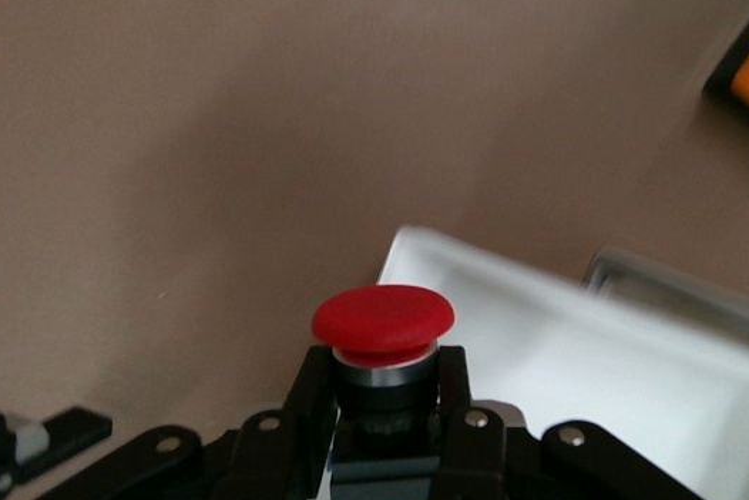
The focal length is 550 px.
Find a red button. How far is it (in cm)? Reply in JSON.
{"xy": [379, 325], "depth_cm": 14.0}
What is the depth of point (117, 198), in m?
0.35
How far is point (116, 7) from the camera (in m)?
0.35
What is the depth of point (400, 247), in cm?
22.9
